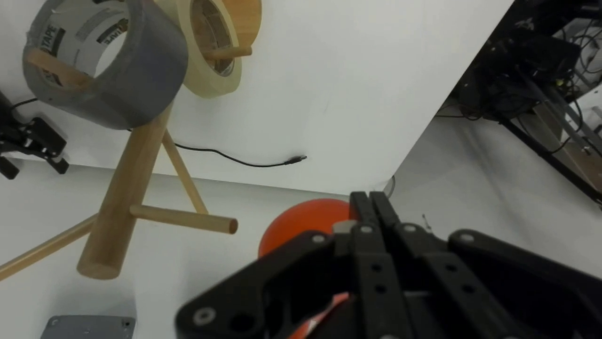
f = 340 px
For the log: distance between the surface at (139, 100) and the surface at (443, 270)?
approx. 23.0 cm
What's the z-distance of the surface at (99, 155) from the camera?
approx. 62.4 cm
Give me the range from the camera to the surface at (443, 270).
approx. 9.7 cm
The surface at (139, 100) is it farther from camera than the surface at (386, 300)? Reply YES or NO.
YES
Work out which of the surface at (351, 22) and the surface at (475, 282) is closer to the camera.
the surface at (475, 282)
